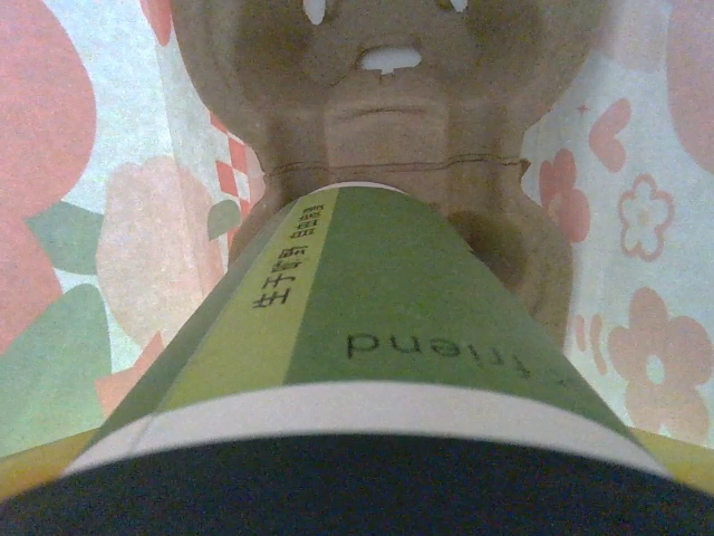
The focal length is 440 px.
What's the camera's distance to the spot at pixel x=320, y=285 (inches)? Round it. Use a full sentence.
The spot at pixel x=320, y=285 lies at roughly 3 inches from the camera.
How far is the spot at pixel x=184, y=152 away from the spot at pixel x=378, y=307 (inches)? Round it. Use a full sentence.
The distance separating the spot at pixel x=184, y=152 and the spot at pixel x=378, y=307 is roughly 5 inches.
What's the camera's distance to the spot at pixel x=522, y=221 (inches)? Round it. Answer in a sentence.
The distance from the camera to the spot at pixel x=522, y=221 comes out to 6 inches.
